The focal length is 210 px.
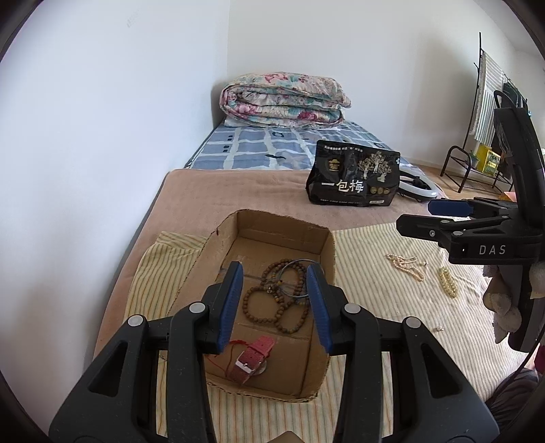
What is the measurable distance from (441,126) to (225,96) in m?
2.119

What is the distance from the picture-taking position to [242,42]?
1.135 meters

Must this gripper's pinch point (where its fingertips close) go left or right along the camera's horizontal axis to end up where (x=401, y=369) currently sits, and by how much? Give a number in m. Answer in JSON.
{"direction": "right", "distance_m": 0.045}

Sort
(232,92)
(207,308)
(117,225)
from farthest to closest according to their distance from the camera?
(232,92), (117,225), (207,308)

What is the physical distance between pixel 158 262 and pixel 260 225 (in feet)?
0.636

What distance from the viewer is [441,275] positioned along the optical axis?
317 millimetres

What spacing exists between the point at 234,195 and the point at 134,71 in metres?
0.389

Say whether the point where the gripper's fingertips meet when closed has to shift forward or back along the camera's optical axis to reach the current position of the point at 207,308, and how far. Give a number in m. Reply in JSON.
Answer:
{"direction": "back", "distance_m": 0.056}

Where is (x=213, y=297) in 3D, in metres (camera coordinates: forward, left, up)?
(0.084, 0.026, -0.035)

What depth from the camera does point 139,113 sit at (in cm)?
35.8

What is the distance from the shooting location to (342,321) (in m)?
0.071

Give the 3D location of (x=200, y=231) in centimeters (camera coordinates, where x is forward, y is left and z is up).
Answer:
(39.6, 14.4, -3.2)

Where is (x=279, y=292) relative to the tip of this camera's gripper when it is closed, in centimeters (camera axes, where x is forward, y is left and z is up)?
(16.1, -0.9, -7.8)

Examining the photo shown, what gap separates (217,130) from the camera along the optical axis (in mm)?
1052

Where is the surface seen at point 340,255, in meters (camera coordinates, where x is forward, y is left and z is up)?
(0.368, -0.123, -0.074)

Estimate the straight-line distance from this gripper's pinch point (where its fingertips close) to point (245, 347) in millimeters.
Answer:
165

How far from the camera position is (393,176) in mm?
472

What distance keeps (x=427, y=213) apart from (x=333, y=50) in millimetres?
1435

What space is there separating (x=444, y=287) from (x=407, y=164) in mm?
749

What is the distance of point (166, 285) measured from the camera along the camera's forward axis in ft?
0.932

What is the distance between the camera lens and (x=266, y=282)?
0.304 m

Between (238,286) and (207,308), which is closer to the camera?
(207,308)

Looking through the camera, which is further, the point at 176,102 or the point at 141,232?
the point at 176,102

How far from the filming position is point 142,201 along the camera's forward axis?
41.9 centimetres

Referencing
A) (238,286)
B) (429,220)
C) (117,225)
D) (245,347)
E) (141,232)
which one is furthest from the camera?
(141,232)

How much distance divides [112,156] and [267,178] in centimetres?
40.1

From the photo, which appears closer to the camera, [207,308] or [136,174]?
[207,308]
